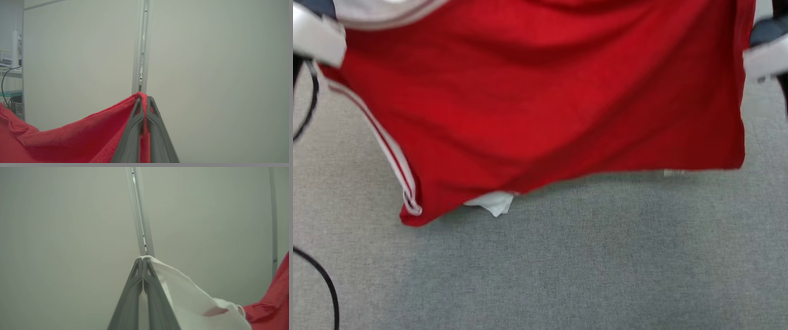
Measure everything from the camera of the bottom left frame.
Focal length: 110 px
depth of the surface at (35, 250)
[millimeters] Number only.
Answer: 450
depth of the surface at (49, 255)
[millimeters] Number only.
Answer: 469
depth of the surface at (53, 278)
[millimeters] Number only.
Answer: 482
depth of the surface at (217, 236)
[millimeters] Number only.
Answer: 578
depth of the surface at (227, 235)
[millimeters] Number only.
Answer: 595
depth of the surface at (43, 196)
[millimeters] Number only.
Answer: 430
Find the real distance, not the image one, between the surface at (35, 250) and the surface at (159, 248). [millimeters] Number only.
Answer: 565
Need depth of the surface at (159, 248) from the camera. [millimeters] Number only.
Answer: 587
